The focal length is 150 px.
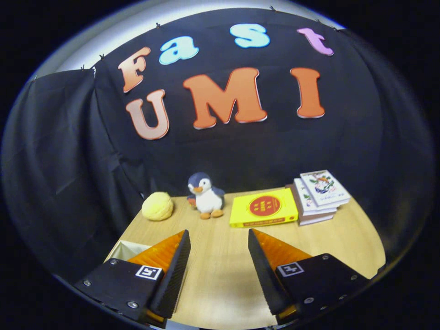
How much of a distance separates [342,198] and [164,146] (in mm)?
968

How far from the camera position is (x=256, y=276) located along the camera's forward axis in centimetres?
32.3

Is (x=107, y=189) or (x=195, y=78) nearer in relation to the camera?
(x=195, y=78)

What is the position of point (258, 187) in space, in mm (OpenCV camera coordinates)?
(225, 149, 842)

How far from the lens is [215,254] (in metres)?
0.445

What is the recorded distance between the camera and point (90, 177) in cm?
77.4

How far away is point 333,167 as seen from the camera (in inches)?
26.34

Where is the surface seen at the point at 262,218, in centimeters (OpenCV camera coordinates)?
(16.1, 22.4, 51.2)

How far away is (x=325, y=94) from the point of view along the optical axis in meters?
0.519

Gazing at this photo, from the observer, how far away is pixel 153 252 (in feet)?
0.291

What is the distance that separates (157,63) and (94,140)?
74.4 cm

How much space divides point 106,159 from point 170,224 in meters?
0.773

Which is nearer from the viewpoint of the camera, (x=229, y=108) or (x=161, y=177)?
(x=229, y=108)

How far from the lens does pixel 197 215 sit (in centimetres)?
66.8

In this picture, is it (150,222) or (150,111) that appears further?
(150,111)

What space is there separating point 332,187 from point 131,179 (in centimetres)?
130.2

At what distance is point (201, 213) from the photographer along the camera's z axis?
0.647 meters

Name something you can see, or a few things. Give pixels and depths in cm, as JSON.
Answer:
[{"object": "yellow book", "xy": [263, 207], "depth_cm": 56.3}, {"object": "storage box", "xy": [126, 250], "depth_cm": 35.2}, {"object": "penguin toy", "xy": [205, 195], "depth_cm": 63.9}, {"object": "yellow plush ball", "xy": [157, 206], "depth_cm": 64.7}, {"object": "wooden table", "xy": [216, 275], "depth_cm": 35.7}]
